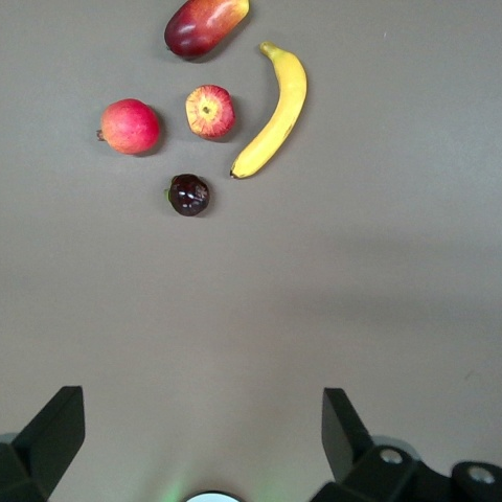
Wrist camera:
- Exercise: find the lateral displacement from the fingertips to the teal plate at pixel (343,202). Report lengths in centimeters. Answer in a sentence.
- I can't tell, because I don't see any teal plate.
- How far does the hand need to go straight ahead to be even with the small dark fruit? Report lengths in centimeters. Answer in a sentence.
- Ignoring sideways offset, the small dark fruit is ahead of the fingertips along the approach axis by 42.2 centimetres.
